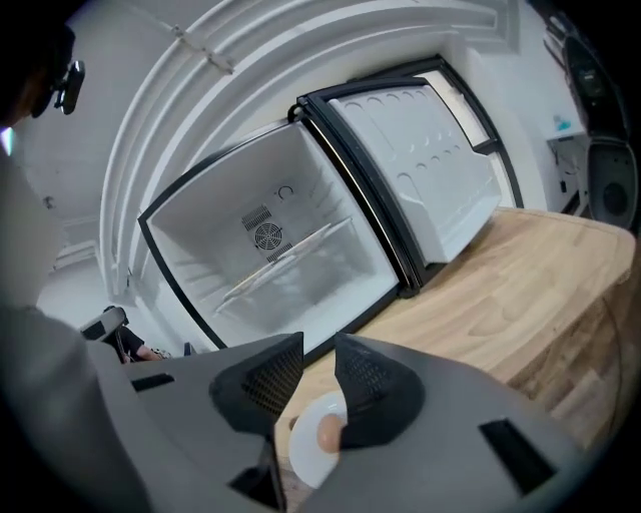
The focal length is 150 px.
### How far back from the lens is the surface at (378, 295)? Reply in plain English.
Its depth is about 31.8 centimeters.

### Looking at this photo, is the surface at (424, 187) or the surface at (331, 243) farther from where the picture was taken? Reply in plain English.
The surface at (331, 243) is more distant.

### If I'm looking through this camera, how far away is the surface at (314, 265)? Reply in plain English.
That's 49.1 centimeters.

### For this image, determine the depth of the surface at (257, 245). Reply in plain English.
Roughly 44.7 centimeters.

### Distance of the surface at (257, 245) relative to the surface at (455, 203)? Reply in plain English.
Around 54.5 centimeters.

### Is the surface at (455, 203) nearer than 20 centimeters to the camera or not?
No.

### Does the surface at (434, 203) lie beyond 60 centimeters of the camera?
No.

